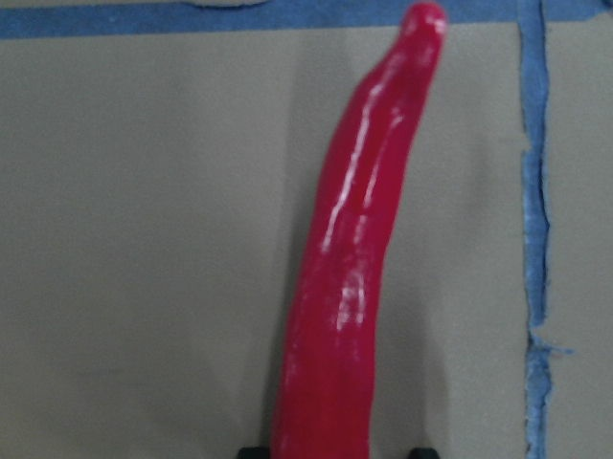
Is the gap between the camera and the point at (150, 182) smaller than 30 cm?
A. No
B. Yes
B
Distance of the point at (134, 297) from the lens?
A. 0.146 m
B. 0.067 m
A
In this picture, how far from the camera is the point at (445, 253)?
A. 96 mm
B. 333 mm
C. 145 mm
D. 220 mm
C
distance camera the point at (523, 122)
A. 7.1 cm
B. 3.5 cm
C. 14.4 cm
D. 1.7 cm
C
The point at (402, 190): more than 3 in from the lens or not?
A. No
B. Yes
B
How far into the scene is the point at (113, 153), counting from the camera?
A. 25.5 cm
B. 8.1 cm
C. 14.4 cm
C
